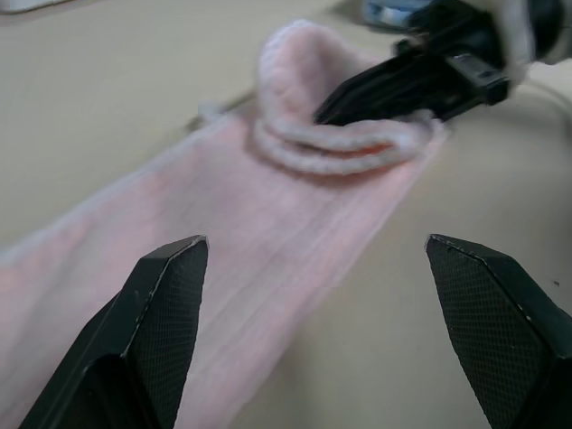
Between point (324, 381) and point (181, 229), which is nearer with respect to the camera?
point (324, 381)

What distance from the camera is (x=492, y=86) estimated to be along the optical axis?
171 millimetres

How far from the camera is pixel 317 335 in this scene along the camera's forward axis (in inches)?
5.36

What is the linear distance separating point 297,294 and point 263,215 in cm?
4.8

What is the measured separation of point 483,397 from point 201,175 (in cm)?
16.3

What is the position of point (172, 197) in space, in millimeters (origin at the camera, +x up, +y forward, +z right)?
(9, 186, -60)

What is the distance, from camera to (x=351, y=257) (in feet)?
0.529

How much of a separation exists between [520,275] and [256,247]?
0.364ft

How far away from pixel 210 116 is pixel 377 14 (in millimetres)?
249

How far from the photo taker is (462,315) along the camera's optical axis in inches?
3.29

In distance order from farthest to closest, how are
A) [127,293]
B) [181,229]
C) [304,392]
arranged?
[181,229] → [304,392] → [127,293]

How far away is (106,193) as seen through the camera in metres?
0.186

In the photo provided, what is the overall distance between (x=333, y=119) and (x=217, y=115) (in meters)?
0.085

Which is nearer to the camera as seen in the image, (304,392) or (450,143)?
(304,392)

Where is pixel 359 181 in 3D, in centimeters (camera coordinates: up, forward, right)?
(1.7, 19.2, 3.9)

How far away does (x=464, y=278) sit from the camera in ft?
0.270

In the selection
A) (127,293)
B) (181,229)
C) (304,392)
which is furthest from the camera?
(181,229)

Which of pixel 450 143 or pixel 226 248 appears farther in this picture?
pixel 450 143

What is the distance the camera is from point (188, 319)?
0.084 m

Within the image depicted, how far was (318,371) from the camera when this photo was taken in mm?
127

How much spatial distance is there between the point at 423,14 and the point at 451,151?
0.278 feet

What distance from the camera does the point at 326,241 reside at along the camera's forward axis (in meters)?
0.167

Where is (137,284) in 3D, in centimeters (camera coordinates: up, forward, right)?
(-1.4, 6.9, -2.9)
